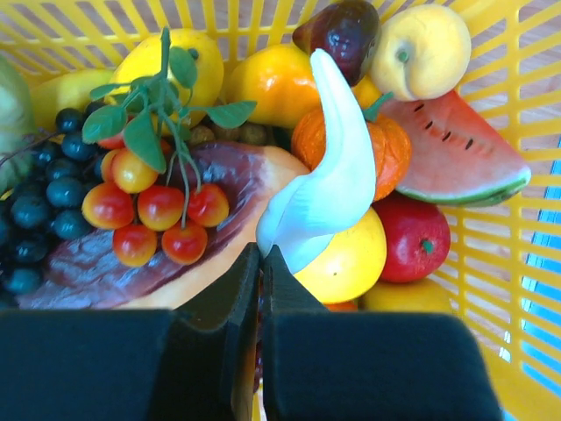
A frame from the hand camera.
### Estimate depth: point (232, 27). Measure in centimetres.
Around 22.8 centimetres.

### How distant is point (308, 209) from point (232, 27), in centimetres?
Around 15.6 centimetres.

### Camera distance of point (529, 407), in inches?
Around 8.5 inches.

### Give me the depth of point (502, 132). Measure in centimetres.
Around 22.3 centimetres.

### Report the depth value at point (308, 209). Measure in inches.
Around 5.5 inches.

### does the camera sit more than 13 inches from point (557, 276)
Nope.

